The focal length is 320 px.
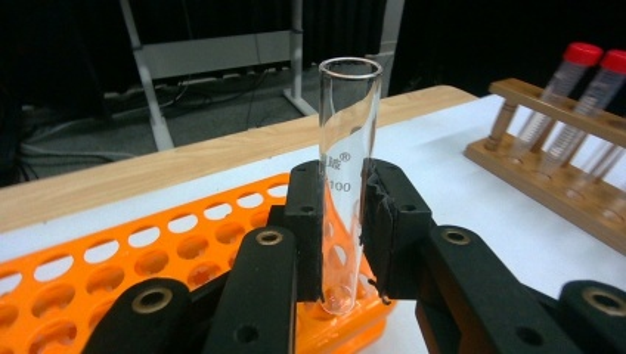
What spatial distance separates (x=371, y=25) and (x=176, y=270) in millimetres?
2547

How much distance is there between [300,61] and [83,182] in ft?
4.994

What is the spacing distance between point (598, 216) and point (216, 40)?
61.88 inches

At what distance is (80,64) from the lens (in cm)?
125.0

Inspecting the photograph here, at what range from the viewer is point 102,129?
5.143 feet

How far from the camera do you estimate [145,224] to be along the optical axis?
0.639 ft

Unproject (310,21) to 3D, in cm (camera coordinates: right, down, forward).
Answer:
(-1.6, -103.5, 211.1)

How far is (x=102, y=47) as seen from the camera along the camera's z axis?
65.47 inches

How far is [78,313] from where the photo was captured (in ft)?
0.494

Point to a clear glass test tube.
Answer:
(344, 183)

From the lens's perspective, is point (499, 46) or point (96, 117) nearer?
point (499, 46)

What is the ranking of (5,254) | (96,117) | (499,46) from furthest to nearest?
(96,117) > (499,46) > (5,254)

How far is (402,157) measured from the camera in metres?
0.353

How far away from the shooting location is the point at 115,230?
7.46 inches

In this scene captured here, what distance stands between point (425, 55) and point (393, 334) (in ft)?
4.258

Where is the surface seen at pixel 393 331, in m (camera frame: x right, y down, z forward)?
(0.050, 0.095, 0.199)

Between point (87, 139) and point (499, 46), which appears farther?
point (87, 139)

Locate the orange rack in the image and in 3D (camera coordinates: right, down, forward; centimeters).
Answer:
[111, 258], at (-11.1, 4.5, 17.5)

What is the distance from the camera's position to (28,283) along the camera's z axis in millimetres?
161
